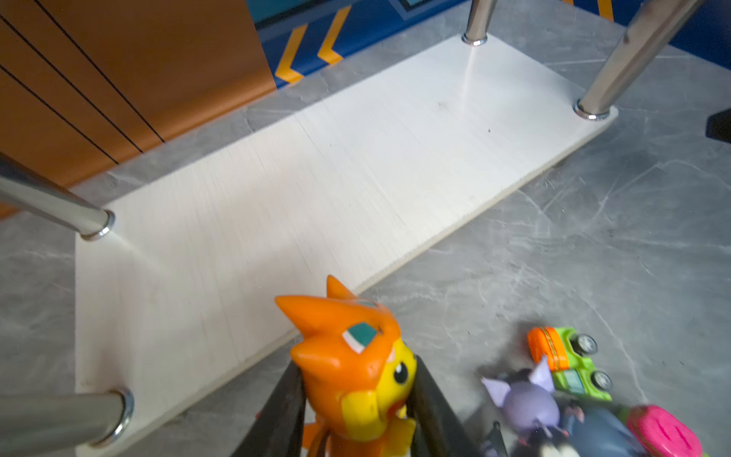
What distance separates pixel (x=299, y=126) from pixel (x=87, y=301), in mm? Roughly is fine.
232 millimeters
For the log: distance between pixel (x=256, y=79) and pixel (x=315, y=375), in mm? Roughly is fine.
471 millimeters
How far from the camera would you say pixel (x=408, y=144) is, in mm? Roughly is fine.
252 millimeters
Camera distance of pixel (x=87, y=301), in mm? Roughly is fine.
206 millimeters
